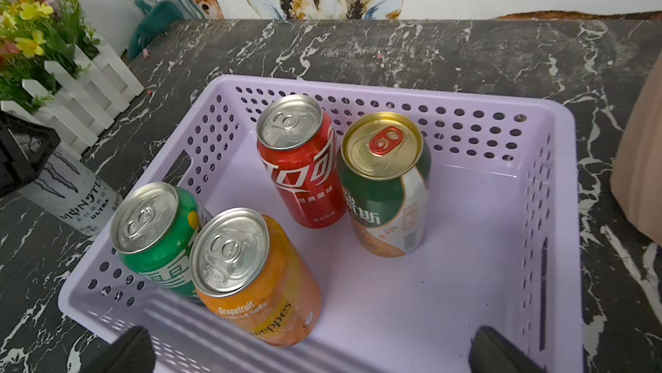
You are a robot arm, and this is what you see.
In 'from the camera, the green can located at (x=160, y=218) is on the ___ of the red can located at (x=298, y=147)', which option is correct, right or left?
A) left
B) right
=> A
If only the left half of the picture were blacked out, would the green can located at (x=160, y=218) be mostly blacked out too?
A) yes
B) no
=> A
